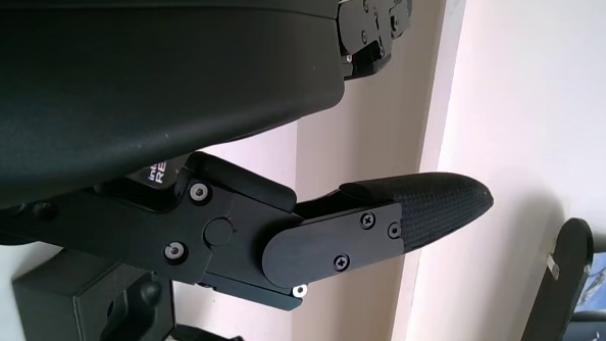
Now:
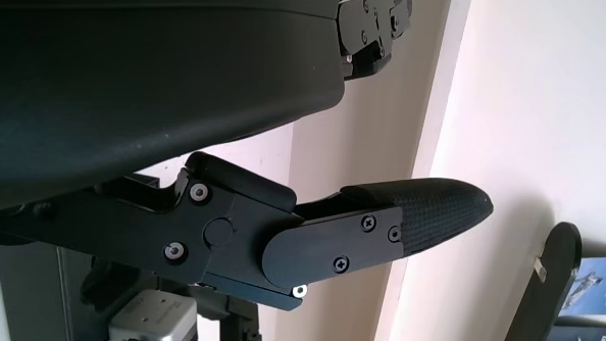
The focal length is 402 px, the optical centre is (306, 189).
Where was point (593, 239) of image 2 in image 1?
[605, 233]
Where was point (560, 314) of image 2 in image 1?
[576, 310]
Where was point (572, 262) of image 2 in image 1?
[585, 258]
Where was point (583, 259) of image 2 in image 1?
[595, 255]
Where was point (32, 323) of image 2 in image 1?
out of view
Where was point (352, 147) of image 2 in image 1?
[356, 156]
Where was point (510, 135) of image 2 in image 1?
[514, 135]
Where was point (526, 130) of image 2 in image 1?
[530, 129]
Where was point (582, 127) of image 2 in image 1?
[586, 122]
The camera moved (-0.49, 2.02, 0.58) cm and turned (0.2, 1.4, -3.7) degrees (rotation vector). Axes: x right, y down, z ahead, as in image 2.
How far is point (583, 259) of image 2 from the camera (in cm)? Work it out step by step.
Same point in image 1: (595, 255)
Lens distortion: small
With the camera's turn undone = (595, 255) rotated by (-0.2, -1.4, 3.7) degrees = (576, 273)
Parallax in y = 273 − 259 = 14 px
Pixels from centre = 273 − 189 = 84 px
Depth = (focal length × move down − pixels from centre × move ahead) / parallax = (402 × 2.02 − 84 × 0.58) / 14 = (812.04 − 48.72) / 14 = 763.32 / 14 = 54.5 cm
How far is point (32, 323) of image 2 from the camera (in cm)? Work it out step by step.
Same point in image 1: out of view, so can't triangulate
Depth by eye ≈ 17.7 cm
